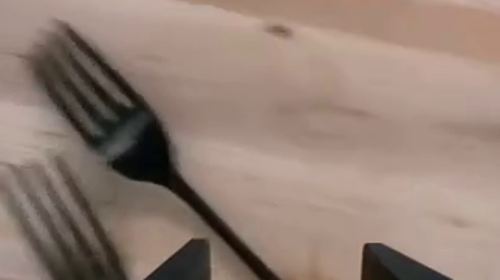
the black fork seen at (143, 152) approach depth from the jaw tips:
6 cm
